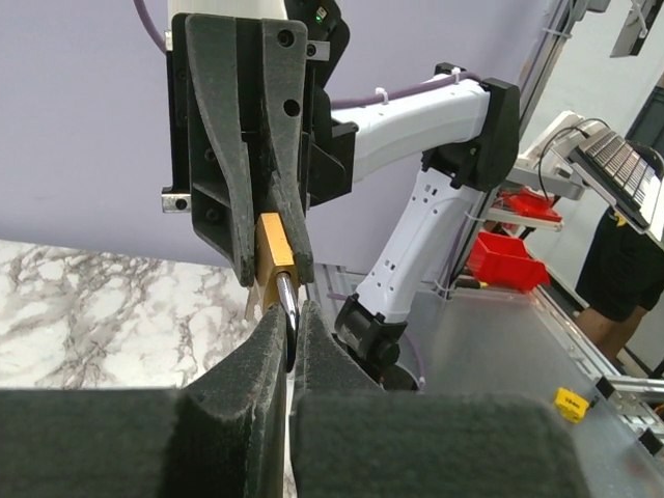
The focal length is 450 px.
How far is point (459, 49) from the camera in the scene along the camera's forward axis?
738 mm

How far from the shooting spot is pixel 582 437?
27.30 inches

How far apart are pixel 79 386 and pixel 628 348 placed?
8.279 ft

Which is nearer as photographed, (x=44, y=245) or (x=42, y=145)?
(x=42, y=145)

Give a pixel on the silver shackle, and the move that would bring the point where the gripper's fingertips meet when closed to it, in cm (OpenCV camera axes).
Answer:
[287,301], offset (-0.2, -0.4, -0.7)

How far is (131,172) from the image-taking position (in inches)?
29.91

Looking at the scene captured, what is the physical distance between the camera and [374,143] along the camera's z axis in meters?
0.388

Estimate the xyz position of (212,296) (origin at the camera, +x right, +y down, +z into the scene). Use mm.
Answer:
(-206, 81, 762)

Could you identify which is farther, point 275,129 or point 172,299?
point 172,299

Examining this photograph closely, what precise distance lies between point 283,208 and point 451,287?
82.9 cm

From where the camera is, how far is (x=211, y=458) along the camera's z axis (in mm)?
44

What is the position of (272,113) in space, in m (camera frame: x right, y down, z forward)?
(-0.026, -0.059, 0.197)

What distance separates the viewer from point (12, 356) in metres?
0.557

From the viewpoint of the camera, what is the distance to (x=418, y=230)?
0.537 metres

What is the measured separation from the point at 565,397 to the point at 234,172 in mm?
729

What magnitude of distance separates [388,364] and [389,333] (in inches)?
1.94

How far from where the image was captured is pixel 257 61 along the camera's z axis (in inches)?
8.00

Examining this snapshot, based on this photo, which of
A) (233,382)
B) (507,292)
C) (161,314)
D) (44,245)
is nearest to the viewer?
(233,382)
